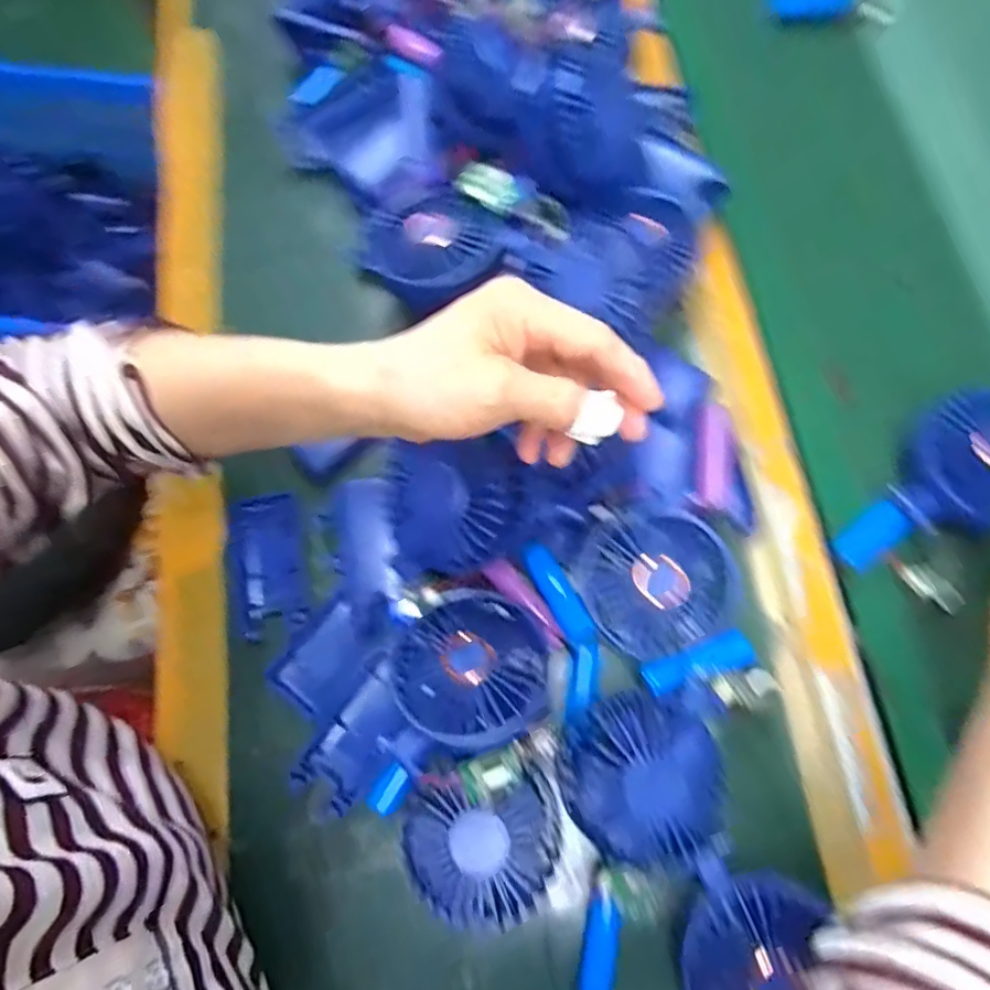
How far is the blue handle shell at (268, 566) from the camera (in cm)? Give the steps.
Edge pixels: (241, 499), (257, 640)
True size ≈ 9.3 cm
Apparent size = √((257 - 241)² + (640 - 499)²) = 142 px
Focal length ≈ 640 px
Depth = focal length × true size / apparent size = 640 × 9.3 / 142 = 41.9 cm
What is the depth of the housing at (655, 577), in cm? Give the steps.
Edge pixels: (590, 614), (725, 543)
True size ≈ 9.0 cm
Apparent size = √((725 - 590)² + (614 - 543)²) = 153 px
Depth = focal length × true size / apparent size = 640 × 9.0 / 153 = 37.6 cm
